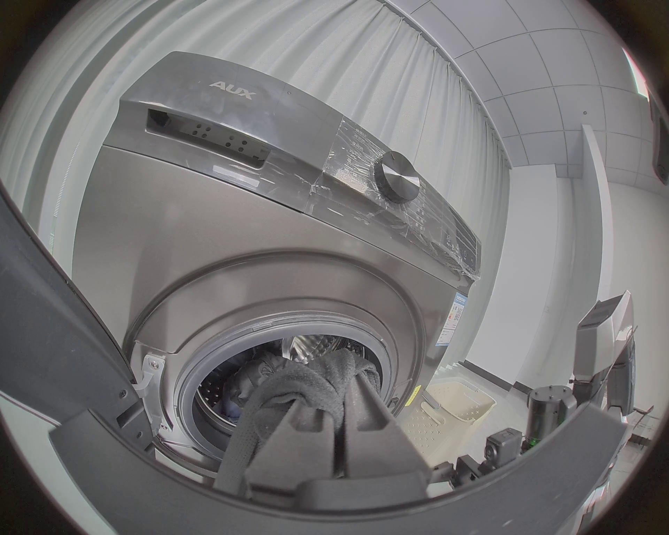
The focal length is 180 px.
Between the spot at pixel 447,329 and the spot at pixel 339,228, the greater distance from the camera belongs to the spot at pixel 447,329.
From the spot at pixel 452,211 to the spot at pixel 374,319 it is 21.8 cm.
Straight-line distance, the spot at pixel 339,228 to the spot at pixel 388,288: 10.5 cm.
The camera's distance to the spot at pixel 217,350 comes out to 14.7 cm.
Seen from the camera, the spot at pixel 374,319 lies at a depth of 23.0 cm.
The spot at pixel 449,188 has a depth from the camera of 103.8 cm.
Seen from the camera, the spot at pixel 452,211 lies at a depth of 26.0 cm.
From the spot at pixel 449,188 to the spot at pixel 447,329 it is 112.5 cm.
